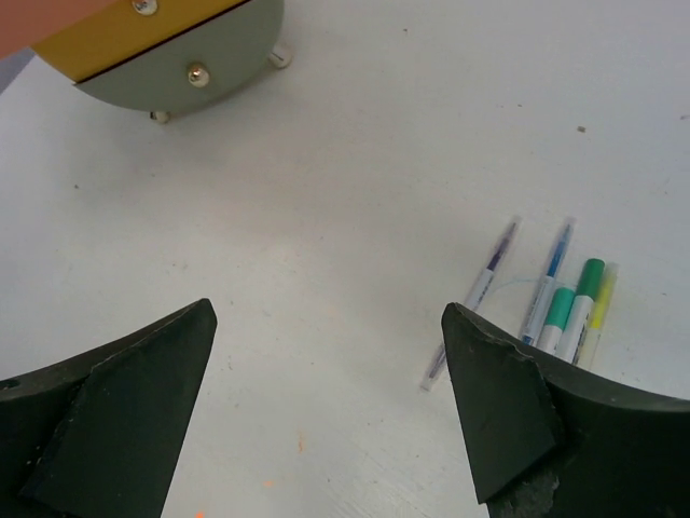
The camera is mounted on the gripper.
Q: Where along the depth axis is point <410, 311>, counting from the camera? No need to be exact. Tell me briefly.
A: The camera is 13 inches from point <410, 311>.
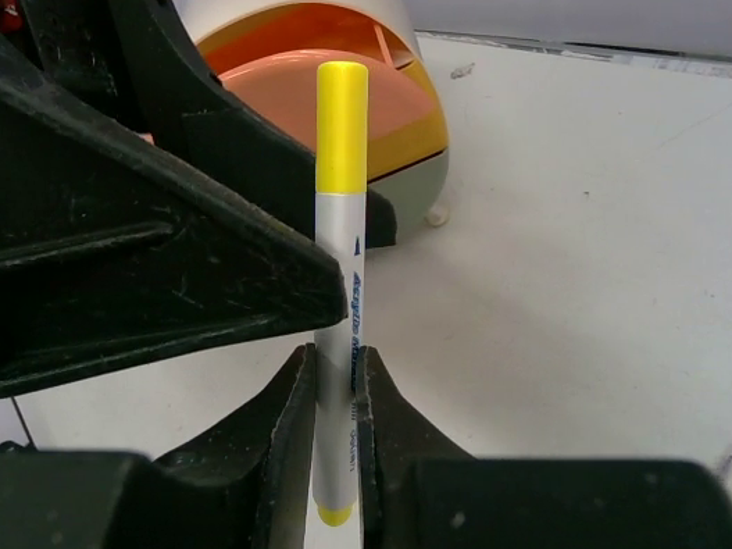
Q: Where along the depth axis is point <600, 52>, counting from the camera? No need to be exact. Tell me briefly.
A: The camera is 24 inches from point <600, 52>.
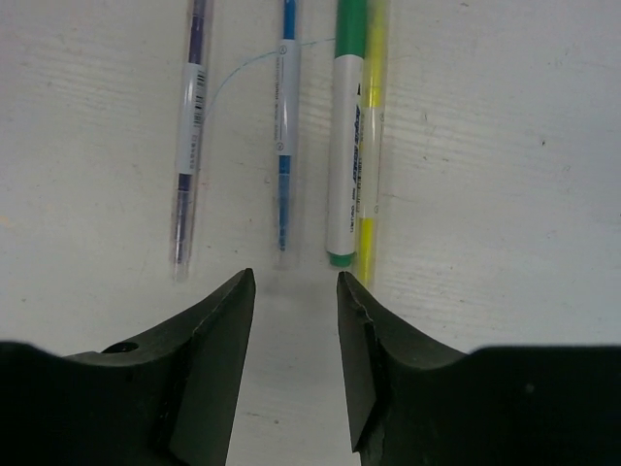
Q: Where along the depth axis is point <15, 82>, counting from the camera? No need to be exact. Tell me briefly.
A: The camera is 7 inches from point <15, 82>.
